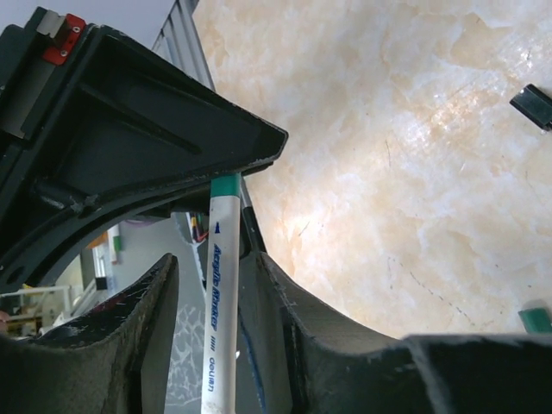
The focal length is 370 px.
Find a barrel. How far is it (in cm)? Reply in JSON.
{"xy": [221, 294], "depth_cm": 13.4}
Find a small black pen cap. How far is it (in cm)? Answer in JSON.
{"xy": [546, 110], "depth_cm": 19.1}
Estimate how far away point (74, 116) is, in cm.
13.2
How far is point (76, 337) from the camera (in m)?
0.067
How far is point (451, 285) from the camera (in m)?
0.239
